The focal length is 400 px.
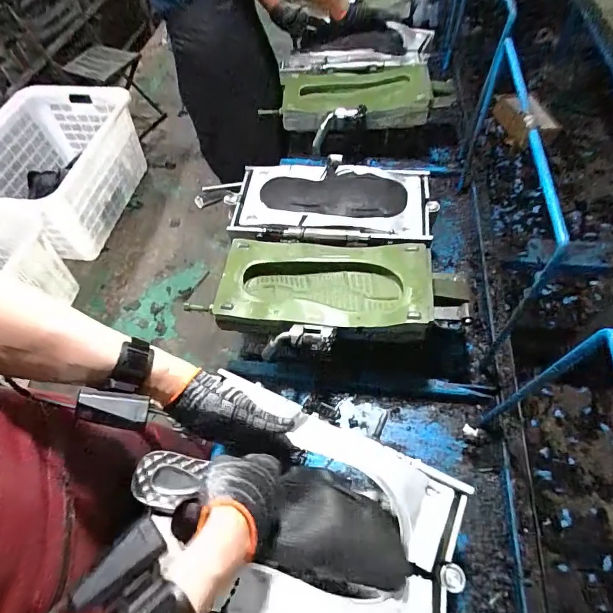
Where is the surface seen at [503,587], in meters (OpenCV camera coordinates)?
(0.294, 0.419, 0.602)

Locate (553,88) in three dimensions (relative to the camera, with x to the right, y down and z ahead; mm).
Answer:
(1365, -1204, 2234)

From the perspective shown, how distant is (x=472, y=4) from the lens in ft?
4.762

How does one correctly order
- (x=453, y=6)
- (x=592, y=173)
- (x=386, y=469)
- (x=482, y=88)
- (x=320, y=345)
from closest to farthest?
(x=386, y=469)
(x=320, y=345)
(x=482, y=88)
(x=453, y=6)
(x=592, y=173)

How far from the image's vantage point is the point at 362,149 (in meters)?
1.159

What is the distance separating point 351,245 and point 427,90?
547mm

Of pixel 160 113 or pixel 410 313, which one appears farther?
pixel 160 113

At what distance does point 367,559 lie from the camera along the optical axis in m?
0.477

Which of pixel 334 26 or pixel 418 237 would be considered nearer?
pixel 418 237

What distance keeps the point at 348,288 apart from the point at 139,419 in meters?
0.442

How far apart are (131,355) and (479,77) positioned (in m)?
0.979

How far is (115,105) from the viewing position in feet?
6.826

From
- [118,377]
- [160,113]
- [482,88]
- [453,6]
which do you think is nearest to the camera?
[118,377]

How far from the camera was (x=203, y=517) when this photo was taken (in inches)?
14.72

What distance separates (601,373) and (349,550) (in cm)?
138.2

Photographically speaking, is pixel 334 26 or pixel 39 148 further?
pixel 39 148

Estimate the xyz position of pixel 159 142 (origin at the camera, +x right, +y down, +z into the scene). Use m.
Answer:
(-0.945, -1.054, 2.599)

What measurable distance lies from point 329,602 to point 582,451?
132.6 centimetres

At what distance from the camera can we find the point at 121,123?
213.7cm

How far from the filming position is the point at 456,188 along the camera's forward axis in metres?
1.057

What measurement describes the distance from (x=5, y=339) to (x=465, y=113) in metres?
1.067

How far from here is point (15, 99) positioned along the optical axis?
7.202 ft

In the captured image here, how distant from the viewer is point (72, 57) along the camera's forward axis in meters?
2.281
